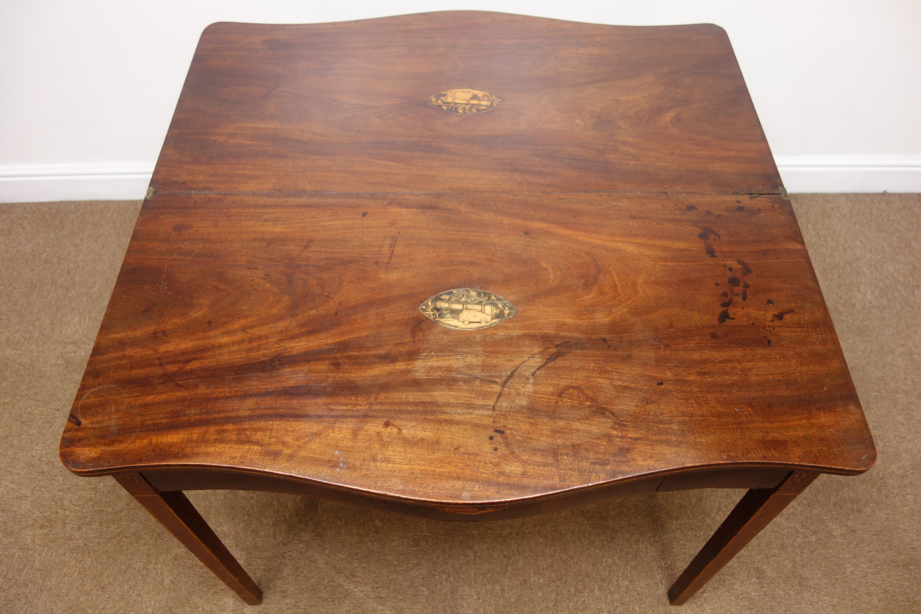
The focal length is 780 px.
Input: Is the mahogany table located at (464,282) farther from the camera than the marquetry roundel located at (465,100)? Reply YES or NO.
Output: NO
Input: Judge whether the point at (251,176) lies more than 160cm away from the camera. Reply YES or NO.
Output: NO
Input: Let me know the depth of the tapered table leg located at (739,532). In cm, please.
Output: 107.9cm
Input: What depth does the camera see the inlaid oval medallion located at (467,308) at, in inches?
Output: 40.4in
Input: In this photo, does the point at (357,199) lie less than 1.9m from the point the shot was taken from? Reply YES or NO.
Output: YES
